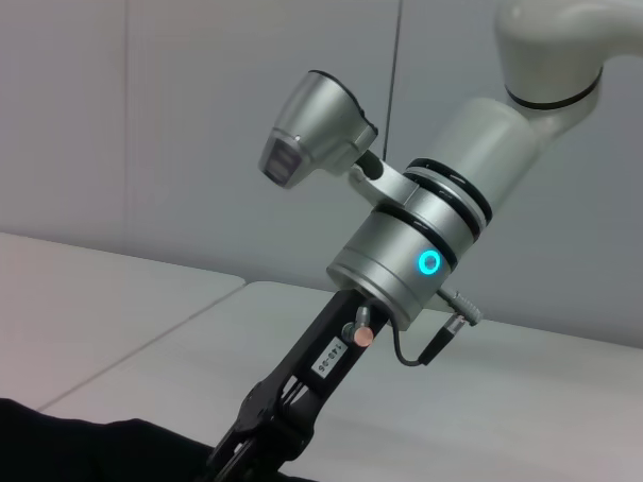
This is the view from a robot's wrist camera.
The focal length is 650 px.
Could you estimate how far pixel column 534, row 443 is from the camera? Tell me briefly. About 51.2 cm.
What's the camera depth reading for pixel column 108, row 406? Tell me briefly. I'd estimate 50.3 cm.
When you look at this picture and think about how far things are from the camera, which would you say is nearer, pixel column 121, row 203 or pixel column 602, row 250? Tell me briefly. Closer: pixel column 602, row 250
